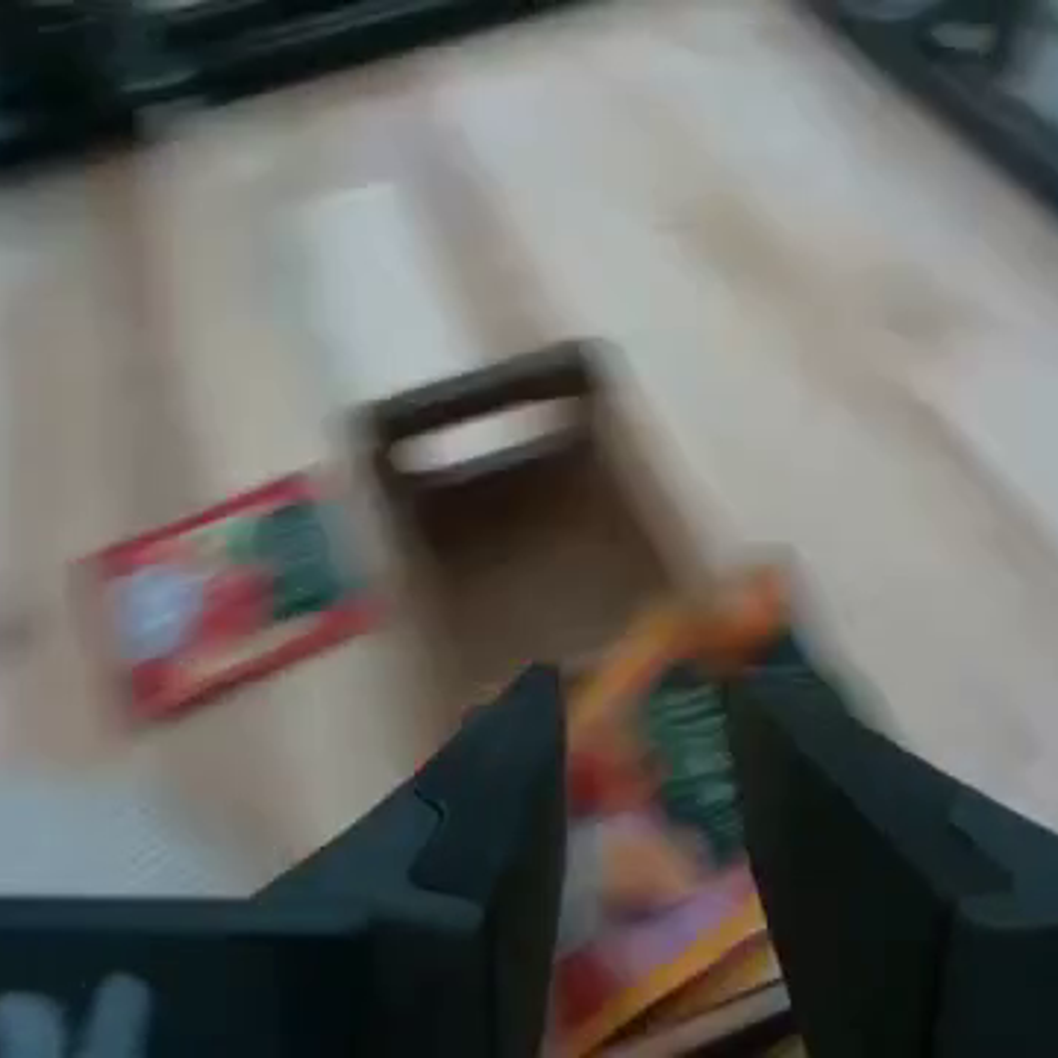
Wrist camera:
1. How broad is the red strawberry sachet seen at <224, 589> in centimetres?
Approximately 7.1 cm.
